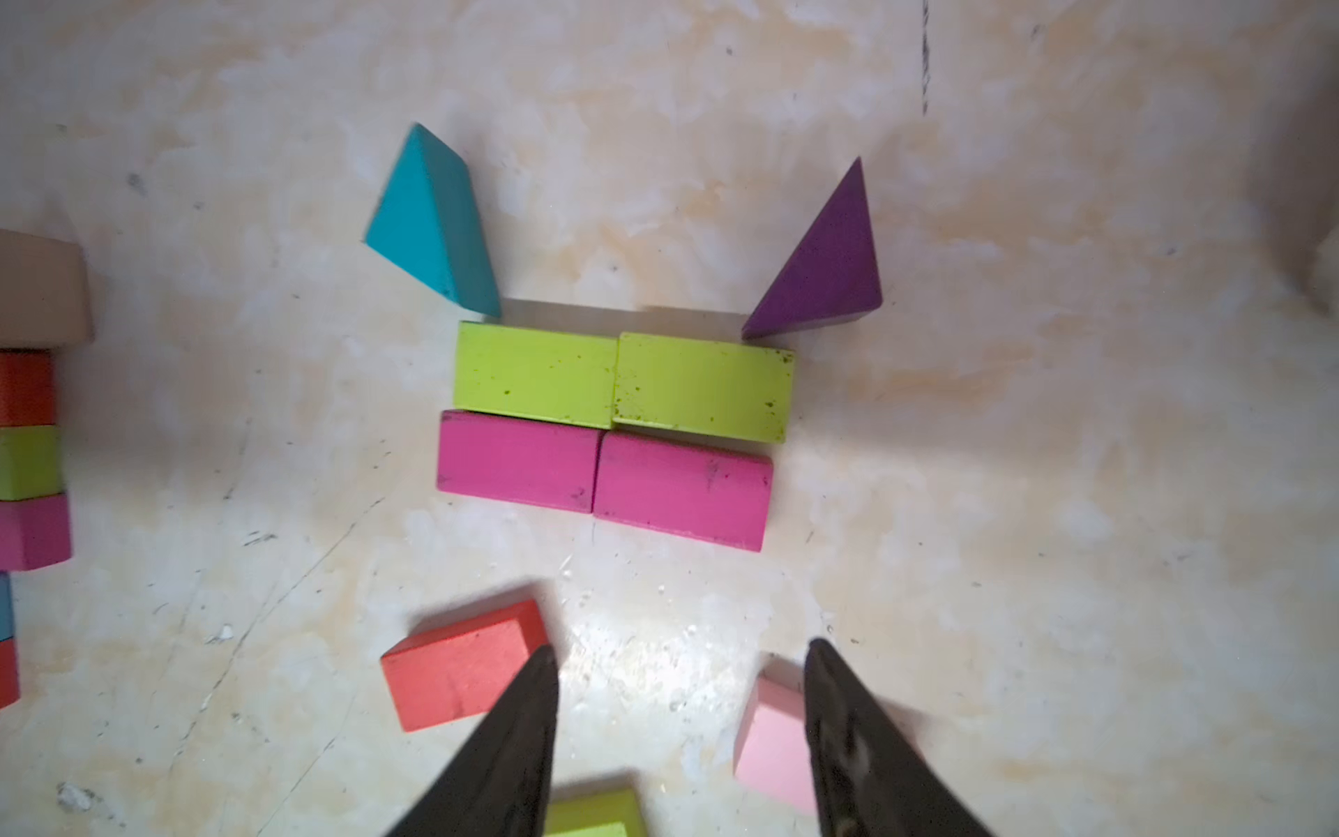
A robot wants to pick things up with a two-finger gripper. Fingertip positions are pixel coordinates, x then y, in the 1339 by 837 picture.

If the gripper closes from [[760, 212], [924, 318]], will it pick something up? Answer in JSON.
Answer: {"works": true}

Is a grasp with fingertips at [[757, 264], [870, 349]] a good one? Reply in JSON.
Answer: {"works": true}

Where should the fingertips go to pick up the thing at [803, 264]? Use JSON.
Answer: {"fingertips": [[764, 241], [891, 335]]}

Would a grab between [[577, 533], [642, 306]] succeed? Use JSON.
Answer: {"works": true}

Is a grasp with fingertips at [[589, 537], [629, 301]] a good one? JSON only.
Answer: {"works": true}

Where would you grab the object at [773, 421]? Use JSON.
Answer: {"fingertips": [[598, 540], [626, 301]]}

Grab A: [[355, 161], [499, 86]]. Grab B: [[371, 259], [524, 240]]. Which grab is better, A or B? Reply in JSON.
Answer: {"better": "B", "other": "slips"}

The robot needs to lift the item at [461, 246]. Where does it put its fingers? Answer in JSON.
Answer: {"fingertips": [[384, 265], [504, 224]]}

